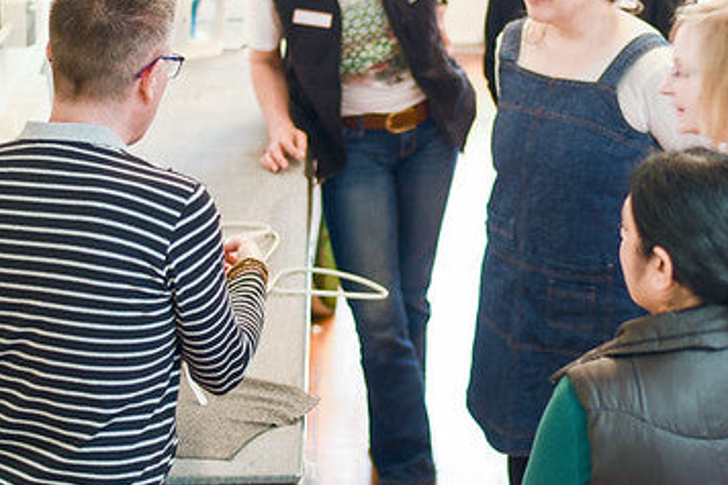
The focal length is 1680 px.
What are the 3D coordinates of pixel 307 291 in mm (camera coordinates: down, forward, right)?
(85, 2953, -97)

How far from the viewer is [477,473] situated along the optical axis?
4110 millimetres

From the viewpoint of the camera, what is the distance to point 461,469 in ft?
13.6

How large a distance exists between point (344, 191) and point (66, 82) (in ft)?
4.65

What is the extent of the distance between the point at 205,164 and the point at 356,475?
0.98 metres

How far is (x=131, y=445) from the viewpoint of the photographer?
2229 millimetres

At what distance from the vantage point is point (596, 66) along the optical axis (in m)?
2.91

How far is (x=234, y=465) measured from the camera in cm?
250

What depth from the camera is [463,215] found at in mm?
5685

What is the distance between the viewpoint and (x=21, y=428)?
222cm

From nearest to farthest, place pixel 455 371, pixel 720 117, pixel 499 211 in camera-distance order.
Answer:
pixel 720 117
pixel 499 211
pixel 455 371

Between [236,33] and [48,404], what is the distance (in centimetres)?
219

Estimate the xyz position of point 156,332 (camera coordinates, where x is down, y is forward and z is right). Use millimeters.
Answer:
(114, 2185, -264)

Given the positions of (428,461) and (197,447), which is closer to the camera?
(197,447)

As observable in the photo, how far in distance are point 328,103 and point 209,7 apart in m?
0.84

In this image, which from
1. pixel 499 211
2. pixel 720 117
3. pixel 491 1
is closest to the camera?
pixel 720 117

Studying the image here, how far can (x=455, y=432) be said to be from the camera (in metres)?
4.31

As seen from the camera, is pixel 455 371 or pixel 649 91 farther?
pixel 455 371

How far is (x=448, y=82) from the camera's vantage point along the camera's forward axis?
11.5 ft

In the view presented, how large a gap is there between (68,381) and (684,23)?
110 cm

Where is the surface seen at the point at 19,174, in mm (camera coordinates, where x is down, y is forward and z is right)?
(-85, 2126, -426)

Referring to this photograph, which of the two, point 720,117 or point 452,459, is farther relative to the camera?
point 452,459

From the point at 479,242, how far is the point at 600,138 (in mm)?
2602
